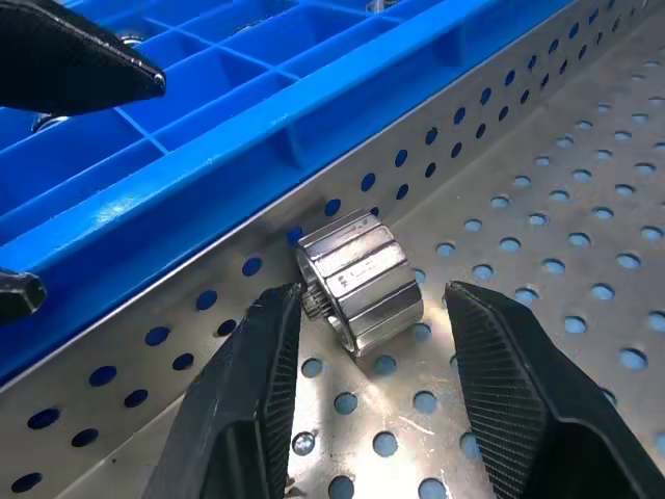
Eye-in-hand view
Along the camera's viewing axis, the surface at (82, 325) is 4 in out.
Comparing how far the surface at (358, 342) and the surface at (265, 320) are from the camera, the farther is the surface at (358, 342).
Measured from the camera, the closer of the surface at (448, 45) and the surface at (352, 484) is the surface at (352, 484).
The surface at (454, 378) has a depth from the camera of 5 in.
The surface at (281, 191) has a depth from the camera of 5 in.
